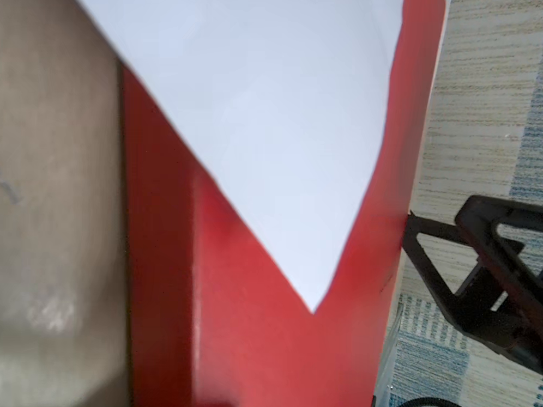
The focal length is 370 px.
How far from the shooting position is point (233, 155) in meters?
0.061

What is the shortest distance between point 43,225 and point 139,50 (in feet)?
0.104

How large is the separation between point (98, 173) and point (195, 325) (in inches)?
1.30

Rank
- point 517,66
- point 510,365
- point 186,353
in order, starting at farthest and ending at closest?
point 510,365 > point 517,66 > point 186,353

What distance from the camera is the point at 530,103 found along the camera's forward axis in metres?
0.547

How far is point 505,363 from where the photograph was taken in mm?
615

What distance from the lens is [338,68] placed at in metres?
0.089

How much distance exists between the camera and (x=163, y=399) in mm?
74

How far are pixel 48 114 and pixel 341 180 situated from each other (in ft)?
0.214

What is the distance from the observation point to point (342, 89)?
0.091 meters

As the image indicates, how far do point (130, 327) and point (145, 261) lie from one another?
1.9 cm

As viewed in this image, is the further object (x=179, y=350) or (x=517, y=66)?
(x=517, y=66)

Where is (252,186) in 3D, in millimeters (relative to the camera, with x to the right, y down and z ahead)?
(-4, -3, 65)

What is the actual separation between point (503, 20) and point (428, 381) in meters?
0.511

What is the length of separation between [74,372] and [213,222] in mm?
41

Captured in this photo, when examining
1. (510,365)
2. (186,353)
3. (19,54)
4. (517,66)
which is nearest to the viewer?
(19,54)

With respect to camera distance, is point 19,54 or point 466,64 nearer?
point 19,54

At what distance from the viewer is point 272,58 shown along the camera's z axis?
6.8 centimetres

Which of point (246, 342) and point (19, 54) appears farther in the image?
point (246, 342)

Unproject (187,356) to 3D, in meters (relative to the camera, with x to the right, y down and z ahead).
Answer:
(-0.017, 0.029, 0.070)

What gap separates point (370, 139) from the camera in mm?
106

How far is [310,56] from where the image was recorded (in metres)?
0.078

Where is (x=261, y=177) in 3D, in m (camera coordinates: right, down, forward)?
(-0.003, -0.004, 0.067)
